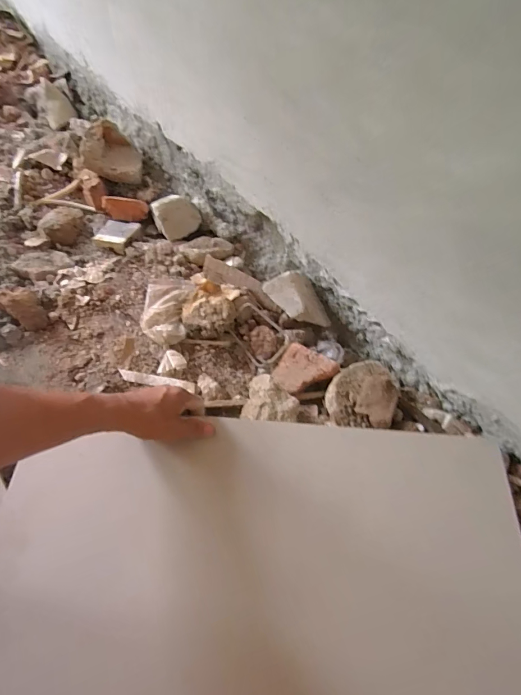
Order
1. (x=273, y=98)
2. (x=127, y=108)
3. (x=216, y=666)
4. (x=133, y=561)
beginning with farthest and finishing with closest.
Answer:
(x=127, y=108), (x=273, y=98), (x=133, y=561), (x=216, y=666)

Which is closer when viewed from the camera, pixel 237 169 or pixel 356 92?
pixel 356 92

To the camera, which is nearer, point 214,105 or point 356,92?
point 356,92

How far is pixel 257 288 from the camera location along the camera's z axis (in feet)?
2.112

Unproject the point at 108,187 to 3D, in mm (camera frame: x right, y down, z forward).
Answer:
(-325, -341, 807)

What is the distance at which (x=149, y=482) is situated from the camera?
18.45 inches

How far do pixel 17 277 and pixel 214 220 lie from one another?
13.90 inches

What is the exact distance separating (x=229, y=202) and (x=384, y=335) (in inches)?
14.41

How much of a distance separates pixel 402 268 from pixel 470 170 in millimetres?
142

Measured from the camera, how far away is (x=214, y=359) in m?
0.602

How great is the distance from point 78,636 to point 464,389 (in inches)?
20.57

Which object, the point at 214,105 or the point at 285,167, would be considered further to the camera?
the point at 214,105

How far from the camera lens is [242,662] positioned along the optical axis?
14.85 inches

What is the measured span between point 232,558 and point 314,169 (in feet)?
1.606

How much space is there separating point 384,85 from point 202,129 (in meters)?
0.382

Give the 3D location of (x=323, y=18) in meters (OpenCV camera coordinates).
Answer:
(0.062, -0.323, 0.372)

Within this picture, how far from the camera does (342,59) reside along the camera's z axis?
0.384 m

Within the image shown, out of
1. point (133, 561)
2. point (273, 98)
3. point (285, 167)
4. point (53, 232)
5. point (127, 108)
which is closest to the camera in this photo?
point (133, 561)

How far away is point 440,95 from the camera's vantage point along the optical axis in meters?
0.326

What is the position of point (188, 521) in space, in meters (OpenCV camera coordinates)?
(-0.085, 0.206, 0.449)

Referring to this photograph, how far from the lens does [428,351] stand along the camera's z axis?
51.3 cm

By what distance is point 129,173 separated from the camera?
785mm

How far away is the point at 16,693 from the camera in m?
0.349
